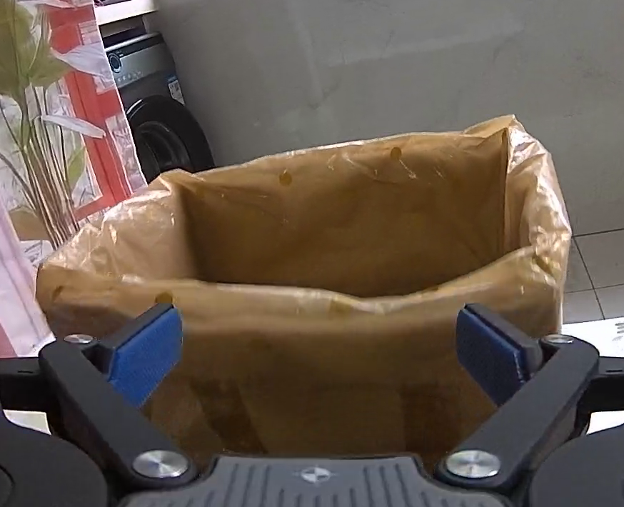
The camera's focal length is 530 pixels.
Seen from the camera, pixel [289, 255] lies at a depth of 17.4 inches.
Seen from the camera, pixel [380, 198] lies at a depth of 15.9 inches.
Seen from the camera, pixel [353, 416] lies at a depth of 10.1 inches.
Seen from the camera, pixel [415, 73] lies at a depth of 53.4 inches.
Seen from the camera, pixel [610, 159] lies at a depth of 53.0 inches.
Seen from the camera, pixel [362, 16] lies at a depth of 51.6 inches.
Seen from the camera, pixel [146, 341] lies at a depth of 4.5 inches.
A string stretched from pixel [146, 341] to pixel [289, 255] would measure 12.9 inches.
